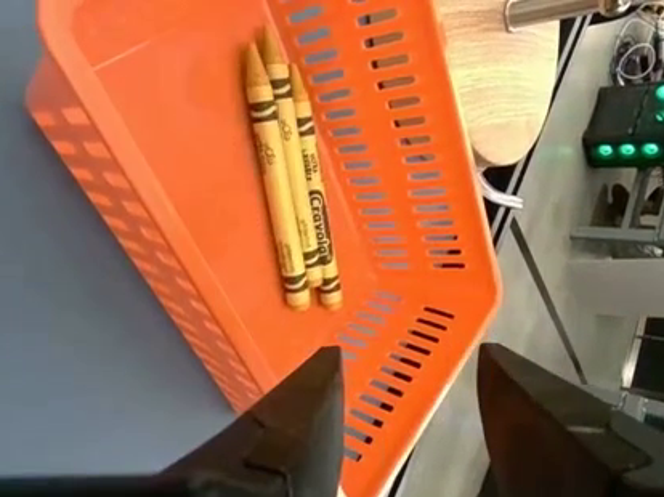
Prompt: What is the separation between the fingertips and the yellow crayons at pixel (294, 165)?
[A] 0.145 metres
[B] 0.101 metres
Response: [B]

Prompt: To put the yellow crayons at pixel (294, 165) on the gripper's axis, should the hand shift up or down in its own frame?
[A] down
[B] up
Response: [B]

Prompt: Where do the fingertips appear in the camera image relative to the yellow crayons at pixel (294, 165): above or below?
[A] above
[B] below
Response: [B]

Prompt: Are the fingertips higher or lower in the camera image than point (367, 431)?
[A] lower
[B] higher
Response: [B]

